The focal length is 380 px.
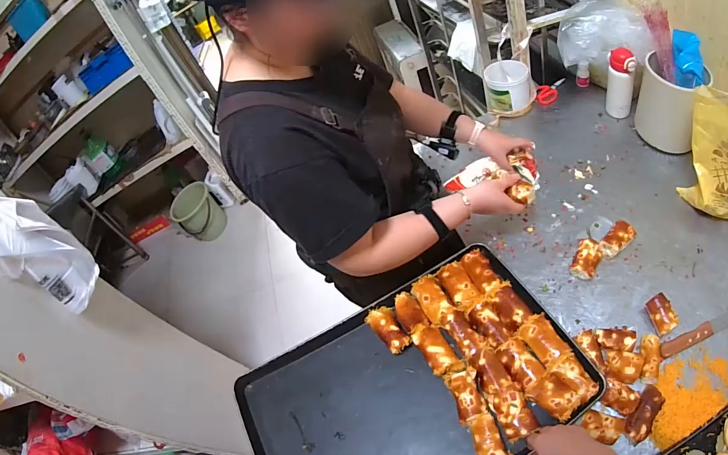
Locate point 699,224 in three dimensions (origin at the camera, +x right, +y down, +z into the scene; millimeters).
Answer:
(721, 10, 584)

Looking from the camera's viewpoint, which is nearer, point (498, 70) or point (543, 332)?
point (543, 332)

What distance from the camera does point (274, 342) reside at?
1.624 meters

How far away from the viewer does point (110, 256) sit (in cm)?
230.1

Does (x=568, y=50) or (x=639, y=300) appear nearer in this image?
(x=639, y=300)

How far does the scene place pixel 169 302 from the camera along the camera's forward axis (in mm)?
1897

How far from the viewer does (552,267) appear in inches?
27.28

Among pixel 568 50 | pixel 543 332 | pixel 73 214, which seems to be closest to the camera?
pixel 543 332

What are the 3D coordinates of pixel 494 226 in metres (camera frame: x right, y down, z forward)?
(0.284, -0.001, 0.800)

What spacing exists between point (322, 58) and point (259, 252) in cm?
161.2

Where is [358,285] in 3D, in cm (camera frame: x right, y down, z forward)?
(-1.1, 12.6, 82.5)

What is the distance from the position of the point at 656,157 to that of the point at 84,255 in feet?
4.753

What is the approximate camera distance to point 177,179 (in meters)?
2.399

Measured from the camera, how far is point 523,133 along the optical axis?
913 millimetres

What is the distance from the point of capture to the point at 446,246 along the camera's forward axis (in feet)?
2.585

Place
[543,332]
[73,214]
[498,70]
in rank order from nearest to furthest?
[543,332] → [498,70] → [73,214]

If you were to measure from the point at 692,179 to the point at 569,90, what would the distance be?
1.530 feet

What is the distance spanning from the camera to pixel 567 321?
24.53 inches

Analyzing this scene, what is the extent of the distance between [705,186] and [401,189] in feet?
2.145

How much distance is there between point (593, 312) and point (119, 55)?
1.989m

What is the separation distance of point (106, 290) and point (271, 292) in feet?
2.728

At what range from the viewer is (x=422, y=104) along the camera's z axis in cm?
83.5

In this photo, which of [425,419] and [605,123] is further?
[605,123]
